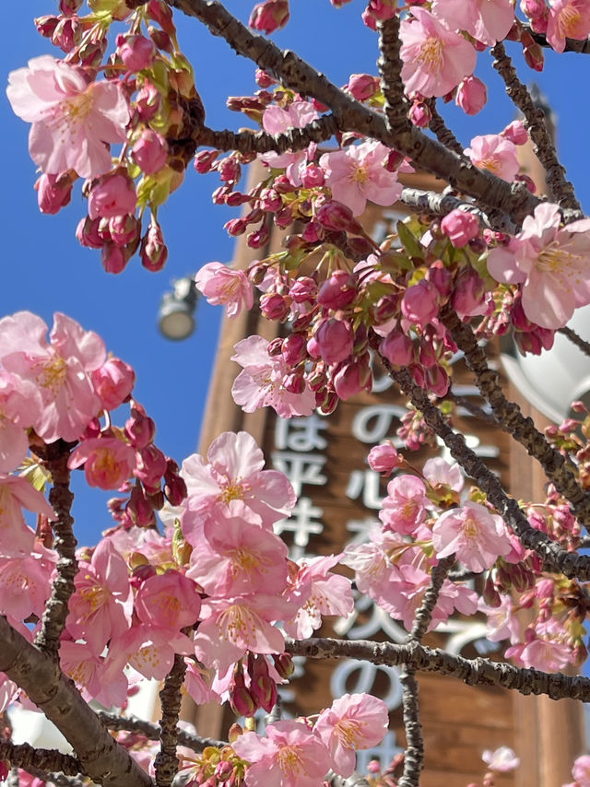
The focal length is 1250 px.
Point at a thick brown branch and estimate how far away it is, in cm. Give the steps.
Pixel: (61, 548)
Edge pixels: (55, 657), (63, 441)
Size in pixels = √((63 − 55)² + (657 − 441)²) = 216 px
True size ≈ 5.7 cm
Depth = focal length × true size / size in pixels = 1250 × 5.7 / 216 = 33.0 cm
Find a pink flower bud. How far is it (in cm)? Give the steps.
Pixel: (153, 248)
Edge pixels: (152, 216), (154, 272)
Size in pixels = √((154 − 152)² + (272 − 216)²) = 56 px
True size ≈ 1.5 cm
Depth = focal length × true size / size in pixels = 1250 × 1.5 / 56 = 33.5 cm
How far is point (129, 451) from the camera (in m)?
0.320
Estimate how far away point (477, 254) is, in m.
0.338
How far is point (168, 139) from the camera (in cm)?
32.7
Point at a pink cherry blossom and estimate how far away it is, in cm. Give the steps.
Pixel: (68, 116)
Edge pixels: (23, 68), (112, 165)
Size in pixels = √((112 − 23)² + (165 − 68)²) = 132 px
True size ≈ 3.5 cm
Depth = focal length × true size / size in pixels = 1250 × 3.5 / 132 = 33.1 cm
